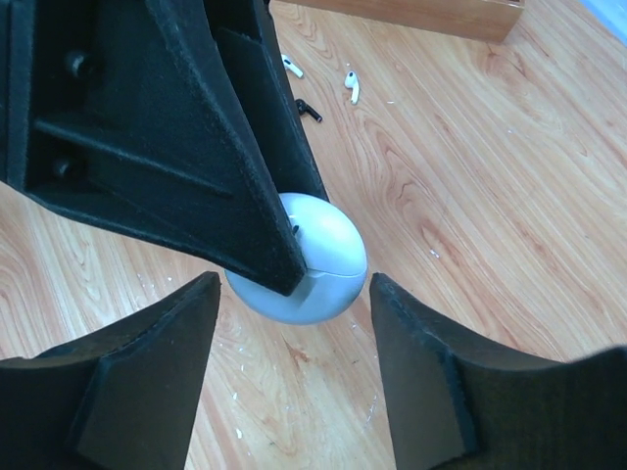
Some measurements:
Is the white earbud at 351,82 to the gripper's left or to its right?
right

